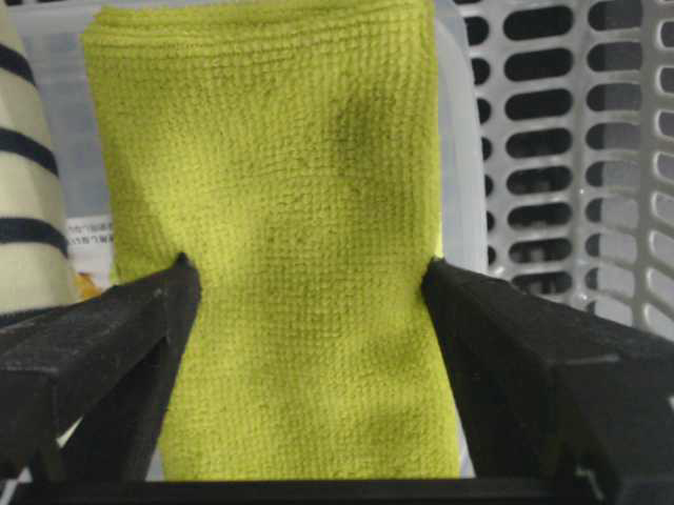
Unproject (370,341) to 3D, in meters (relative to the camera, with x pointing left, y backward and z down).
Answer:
(-0.011, -0.165, 0.023)

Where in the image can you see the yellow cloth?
[280,242]

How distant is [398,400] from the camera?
167 mm

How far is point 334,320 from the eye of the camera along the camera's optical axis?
16.4 cm

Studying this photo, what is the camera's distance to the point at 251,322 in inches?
6.54

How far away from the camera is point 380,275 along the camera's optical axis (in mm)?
162

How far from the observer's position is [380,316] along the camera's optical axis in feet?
0.537

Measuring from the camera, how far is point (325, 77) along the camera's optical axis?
0.153m

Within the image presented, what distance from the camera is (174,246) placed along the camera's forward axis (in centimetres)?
16.2

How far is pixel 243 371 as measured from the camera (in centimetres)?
16.8

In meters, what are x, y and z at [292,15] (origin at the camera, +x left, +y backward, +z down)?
(0.007, -0.150, -0.052)
